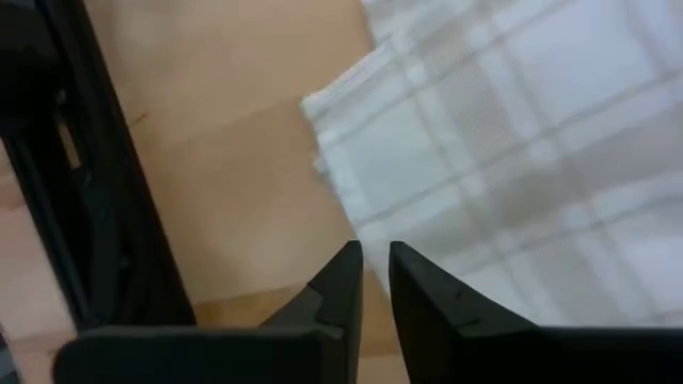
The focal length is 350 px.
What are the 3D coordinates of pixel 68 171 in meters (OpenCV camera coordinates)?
(-0.161, -0.014, 0.199)

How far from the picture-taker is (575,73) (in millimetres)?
133

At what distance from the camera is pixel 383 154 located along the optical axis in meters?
0.16

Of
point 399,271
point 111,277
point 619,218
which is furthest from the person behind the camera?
point 111,277

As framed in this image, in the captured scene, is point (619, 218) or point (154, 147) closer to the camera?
point (619, 218)

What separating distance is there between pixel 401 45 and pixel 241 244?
0.427 feet

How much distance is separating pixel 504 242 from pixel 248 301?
0.14 meters

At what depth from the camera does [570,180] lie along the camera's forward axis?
5.51 inches

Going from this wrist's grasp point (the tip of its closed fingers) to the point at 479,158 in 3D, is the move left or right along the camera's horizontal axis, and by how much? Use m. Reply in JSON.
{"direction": "right", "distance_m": 0.048}

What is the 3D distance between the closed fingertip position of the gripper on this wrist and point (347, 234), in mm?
63

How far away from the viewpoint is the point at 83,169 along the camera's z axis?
0.19 m

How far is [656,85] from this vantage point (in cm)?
12.6

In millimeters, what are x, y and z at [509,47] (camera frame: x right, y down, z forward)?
(66, -59, 138)

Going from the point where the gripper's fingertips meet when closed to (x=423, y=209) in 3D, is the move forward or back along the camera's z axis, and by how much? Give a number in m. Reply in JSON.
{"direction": "forward", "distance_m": 0.050}

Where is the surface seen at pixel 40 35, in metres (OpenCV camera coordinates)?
(-0.148, -0.078, 0.166)

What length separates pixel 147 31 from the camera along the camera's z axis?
0.18 meters

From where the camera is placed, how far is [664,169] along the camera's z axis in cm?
13.0

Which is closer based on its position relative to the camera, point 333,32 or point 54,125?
point 333,32

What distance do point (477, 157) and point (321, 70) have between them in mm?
81

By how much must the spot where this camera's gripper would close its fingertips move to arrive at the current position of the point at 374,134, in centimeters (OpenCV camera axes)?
(0.4, -4.7, 5.0)

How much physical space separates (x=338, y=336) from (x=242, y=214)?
0.15m

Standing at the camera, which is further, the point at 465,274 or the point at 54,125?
the point at 54,125

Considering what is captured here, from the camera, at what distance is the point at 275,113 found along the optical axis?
172 mm

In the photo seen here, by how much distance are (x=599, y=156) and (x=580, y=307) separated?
0.06m

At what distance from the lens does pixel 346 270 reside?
0.269ft

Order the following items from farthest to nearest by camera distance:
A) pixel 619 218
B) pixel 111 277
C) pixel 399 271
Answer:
1. pixel 111 277
2. pixel 619 218
3. pixel 399 271

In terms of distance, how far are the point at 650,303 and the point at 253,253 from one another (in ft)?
0.59
